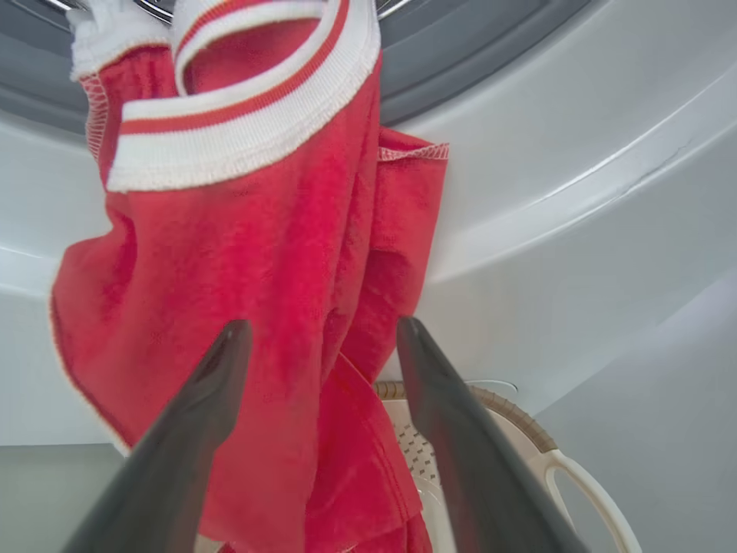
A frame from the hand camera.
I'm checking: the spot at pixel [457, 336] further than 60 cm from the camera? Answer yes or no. no
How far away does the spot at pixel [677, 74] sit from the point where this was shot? 15 cm
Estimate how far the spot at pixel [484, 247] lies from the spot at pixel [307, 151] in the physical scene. 11 cm
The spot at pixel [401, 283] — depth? 20 cm
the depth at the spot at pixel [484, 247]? 21 cm
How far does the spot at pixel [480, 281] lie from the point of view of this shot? 22 cm
